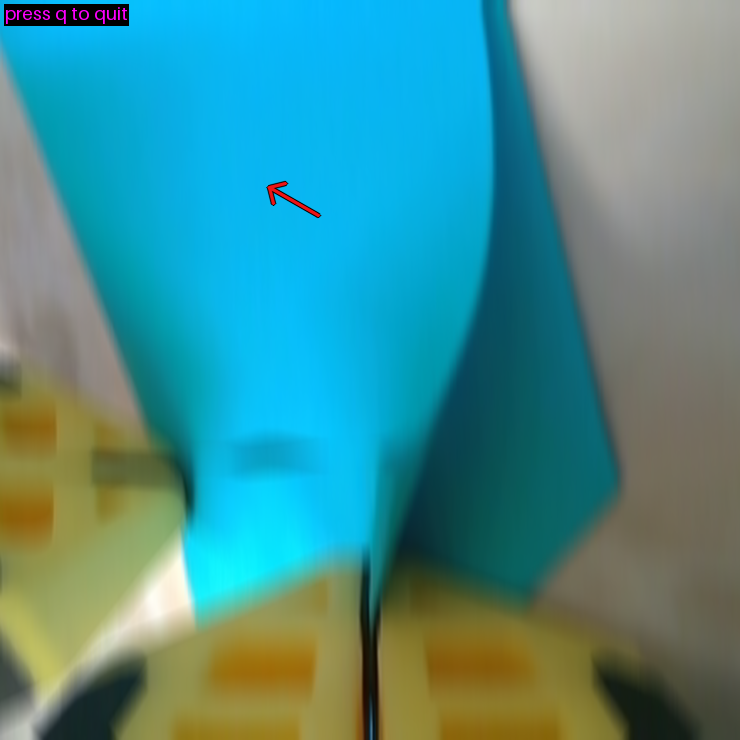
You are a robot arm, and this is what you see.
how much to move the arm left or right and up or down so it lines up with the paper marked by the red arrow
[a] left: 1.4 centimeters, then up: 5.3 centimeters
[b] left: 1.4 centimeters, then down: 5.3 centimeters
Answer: [a]
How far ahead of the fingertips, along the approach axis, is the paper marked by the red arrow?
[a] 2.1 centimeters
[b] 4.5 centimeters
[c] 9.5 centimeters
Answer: [a]
